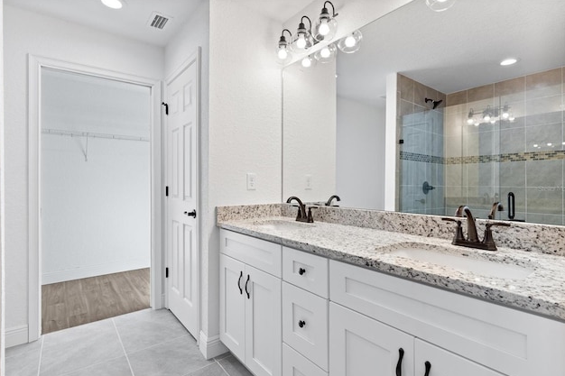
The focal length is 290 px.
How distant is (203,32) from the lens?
79.6 inches

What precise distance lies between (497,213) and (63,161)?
4.10m

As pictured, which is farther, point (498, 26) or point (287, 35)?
point (287, 35)

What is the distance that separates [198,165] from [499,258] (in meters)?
1.75

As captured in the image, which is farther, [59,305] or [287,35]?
[59,305]

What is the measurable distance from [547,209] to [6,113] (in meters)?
3.17

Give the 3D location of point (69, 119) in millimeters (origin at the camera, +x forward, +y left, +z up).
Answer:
(3439, 2503, 807)

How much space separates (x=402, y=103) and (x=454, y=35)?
36 cm

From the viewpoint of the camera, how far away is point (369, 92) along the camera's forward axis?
1.76m

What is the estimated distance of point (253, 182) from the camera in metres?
2.13

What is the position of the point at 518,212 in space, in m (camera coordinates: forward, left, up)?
(1.16, -0.93, -0.10)

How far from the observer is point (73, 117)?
11.3 feet

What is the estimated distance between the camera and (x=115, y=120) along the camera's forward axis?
3.71 meters

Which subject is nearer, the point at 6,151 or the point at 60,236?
the point at 6,151

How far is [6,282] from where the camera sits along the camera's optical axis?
206 cm

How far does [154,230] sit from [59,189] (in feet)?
5.29

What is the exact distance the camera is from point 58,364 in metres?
1.85

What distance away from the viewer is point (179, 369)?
1.81 m

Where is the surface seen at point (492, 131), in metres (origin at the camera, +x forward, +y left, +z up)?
(1.21, -0.86, 0.23)

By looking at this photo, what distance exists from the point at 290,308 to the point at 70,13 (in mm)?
2615

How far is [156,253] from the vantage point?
268 cm

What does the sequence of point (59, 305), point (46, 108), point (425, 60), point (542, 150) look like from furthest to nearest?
1. point (46, 108)
2. point (59, 305)
3. point (425, 60)
4. point (542, 150)

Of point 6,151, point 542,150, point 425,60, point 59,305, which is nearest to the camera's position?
point 542,150
